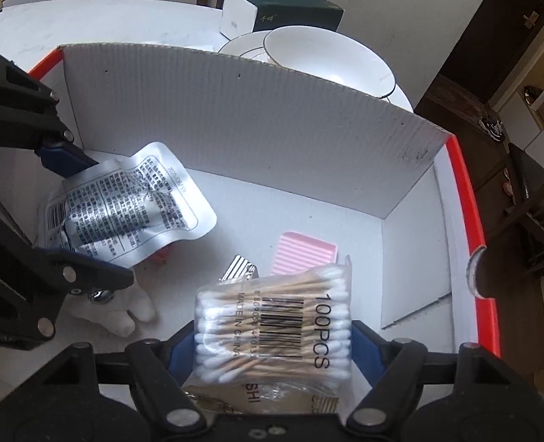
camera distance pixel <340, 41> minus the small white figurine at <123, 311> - 0.100 metres
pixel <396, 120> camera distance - 0.184 metres
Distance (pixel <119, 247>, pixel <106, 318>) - 0.045 metres
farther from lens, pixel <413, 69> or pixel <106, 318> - Pixel <413, 69>
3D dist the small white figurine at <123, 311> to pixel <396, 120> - 0.205 metres
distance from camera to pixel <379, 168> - 0.219 metres
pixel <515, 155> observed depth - 1.102 metres
